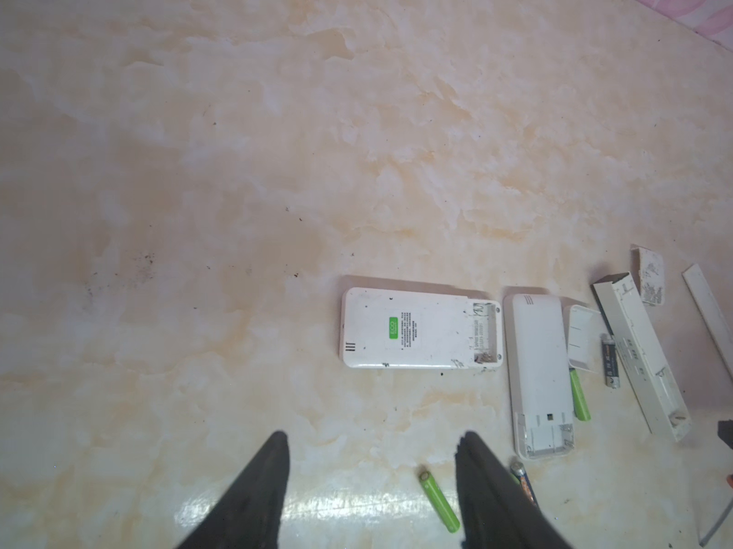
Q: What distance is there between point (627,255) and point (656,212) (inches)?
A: about 3.0 inches
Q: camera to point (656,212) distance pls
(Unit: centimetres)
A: about 35.0 centimetres
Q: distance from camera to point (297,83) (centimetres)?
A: about 25.8 centimetres
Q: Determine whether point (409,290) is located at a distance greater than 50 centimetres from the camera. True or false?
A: false
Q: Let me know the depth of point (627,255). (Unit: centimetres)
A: about 32.8 centimetres
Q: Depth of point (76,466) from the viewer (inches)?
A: about 7.2 inches
